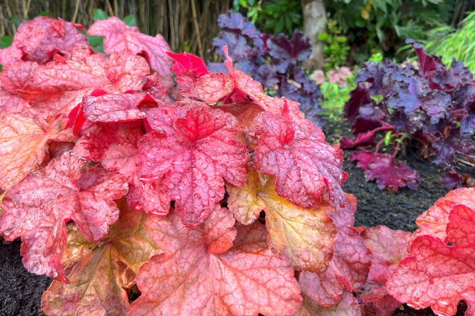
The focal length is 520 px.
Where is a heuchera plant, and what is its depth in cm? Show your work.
Position in the image: (270, 60)
Endpoints: (218, 20), (324, 121)
Size in the image = √((324 − 218)² + (121 − 20)²) = 146 px
Physical size ≈ 25.4 cm
Distance from the camera = focal length × physical size ÷ size in the image = 520 × 25.4 ÷ 146 = 90.5 cm
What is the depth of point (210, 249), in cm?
52.1
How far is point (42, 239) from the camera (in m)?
0.504
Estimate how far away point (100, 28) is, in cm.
63.3
